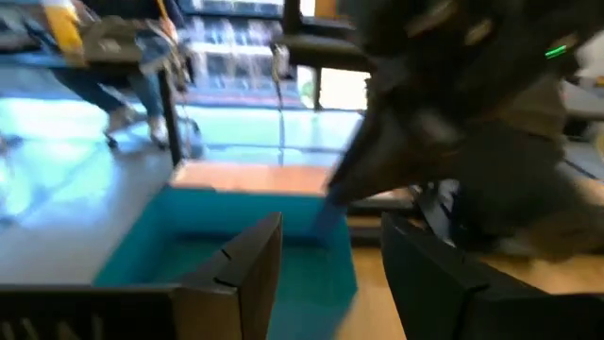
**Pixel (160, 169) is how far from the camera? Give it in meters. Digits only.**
2.086

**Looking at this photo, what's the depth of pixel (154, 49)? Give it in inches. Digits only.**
59.4

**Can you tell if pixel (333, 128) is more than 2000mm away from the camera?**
Yes

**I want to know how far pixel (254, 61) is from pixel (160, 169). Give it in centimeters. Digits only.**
144.8

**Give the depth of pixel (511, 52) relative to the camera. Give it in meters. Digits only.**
0.132

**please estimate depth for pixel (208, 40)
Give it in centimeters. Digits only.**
283.2

